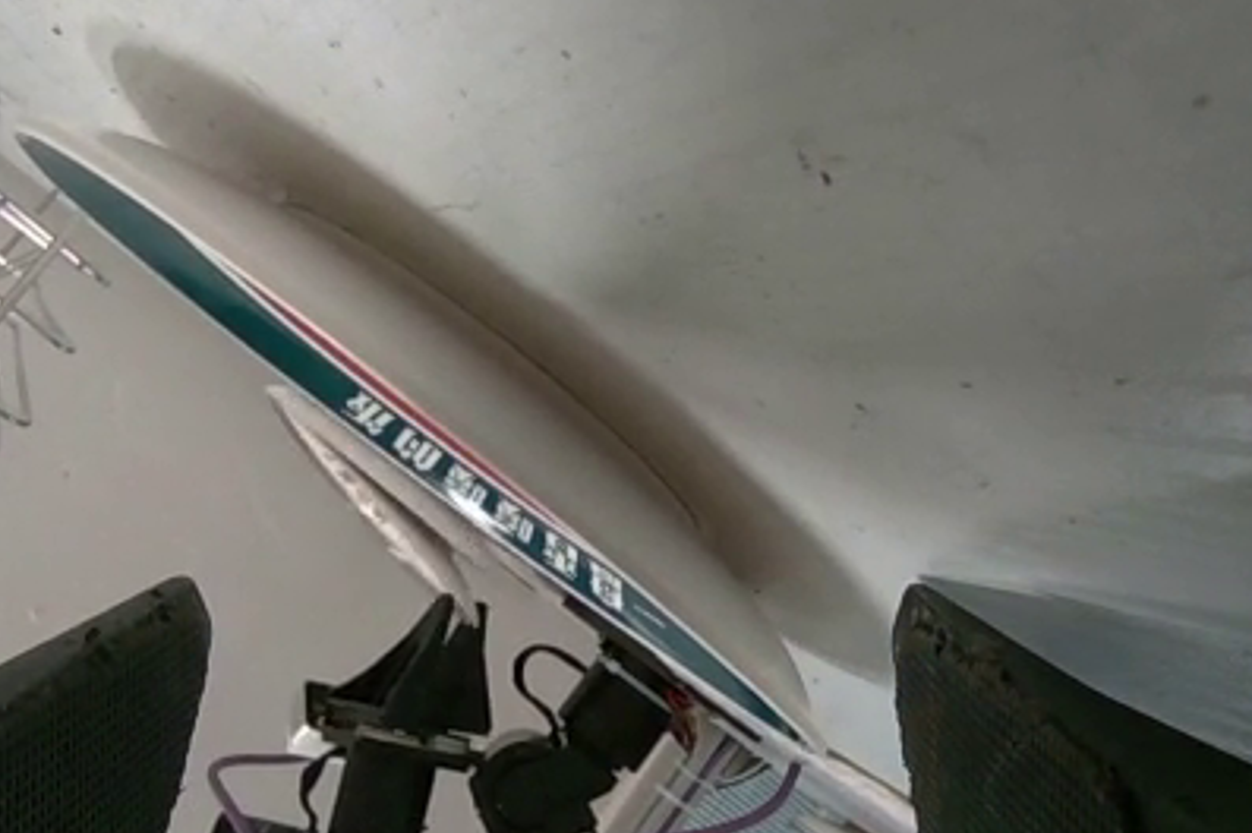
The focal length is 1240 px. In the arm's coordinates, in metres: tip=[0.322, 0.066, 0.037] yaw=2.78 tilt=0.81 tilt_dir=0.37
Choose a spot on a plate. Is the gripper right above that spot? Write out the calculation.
Plate: pixel (455, 418)
Going straight down, the gripper lands at: (612, 525)
Offset right in the image: about -0.021 m
Offset up in the image: about 0.010 m
Image right, in the arm's axes = (cos(yaw), sin(yaw)) = (cos(2.78), sin(2.78)) = (-0.935, 0.354)
Image up, in the arm's axes = (-sin(yaw), cos(yaw)) = (-0.354, -0.935)
Move = offset right * image right + offset up * image up = -0.021 * (-0.935, 0.354) + 0.010 * (-0.354, -0.935) = (0.016, -0.017) m
Target = tip + move = (0.322, 0.066) + (0.016, -0.017) = (0.338, 0.049) m
Distance to move = sqrt(0.016^2 + (-0.017)^2) = 0.023 m
Lined up (within 0.02 m)? 0.023 >= 0.02, so no
